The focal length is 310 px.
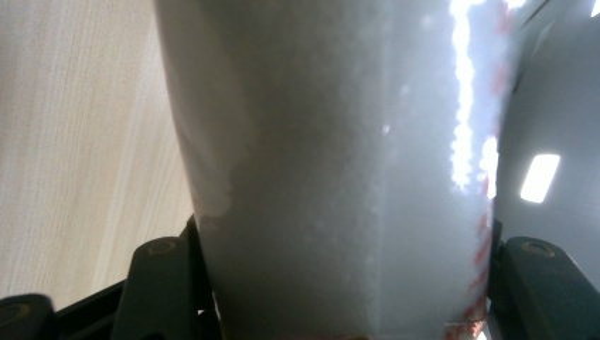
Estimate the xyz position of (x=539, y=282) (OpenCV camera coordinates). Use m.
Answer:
(0.048, 0.023, 0.061)

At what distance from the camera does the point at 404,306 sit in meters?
0.063

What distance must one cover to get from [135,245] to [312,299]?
0.767 ft

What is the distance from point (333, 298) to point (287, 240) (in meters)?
0.015

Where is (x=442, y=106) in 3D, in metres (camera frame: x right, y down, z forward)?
(0.026, -0.011, 0.056)

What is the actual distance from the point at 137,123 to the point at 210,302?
176mm

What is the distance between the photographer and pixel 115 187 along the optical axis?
0.211m

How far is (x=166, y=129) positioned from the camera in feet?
0.780

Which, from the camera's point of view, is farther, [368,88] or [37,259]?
[37,259]

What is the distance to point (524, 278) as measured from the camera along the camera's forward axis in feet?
0.205

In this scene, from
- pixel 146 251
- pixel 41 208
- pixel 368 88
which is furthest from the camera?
pixel 41 208

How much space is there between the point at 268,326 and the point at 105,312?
0.037 meters

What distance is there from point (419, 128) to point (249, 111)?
3.1 centimetres

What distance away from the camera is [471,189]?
2.42 inches

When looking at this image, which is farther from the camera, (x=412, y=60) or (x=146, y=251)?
(x=146, y=251)

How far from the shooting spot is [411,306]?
0.063 metres

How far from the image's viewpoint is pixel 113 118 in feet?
0.629

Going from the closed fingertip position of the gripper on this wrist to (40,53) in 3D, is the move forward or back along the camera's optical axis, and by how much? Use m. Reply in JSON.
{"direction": "forward", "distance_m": 0.031}

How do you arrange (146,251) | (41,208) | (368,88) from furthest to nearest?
(41,208), (146,251), (368,88)

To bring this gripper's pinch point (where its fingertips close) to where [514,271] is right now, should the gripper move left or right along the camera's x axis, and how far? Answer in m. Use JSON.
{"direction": "right", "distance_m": 0.037}

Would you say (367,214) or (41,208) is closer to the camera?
(367,214)

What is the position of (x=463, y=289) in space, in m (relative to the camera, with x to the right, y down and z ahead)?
(0.035, 0.026, 0.066)

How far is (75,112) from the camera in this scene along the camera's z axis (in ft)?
0.551

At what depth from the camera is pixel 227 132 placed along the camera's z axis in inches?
2.29

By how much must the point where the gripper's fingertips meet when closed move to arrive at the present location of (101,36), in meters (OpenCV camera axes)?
(-0.118, -0.080, 0.055)

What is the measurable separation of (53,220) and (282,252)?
0.181 m

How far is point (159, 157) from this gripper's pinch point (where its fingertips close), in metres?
0.177
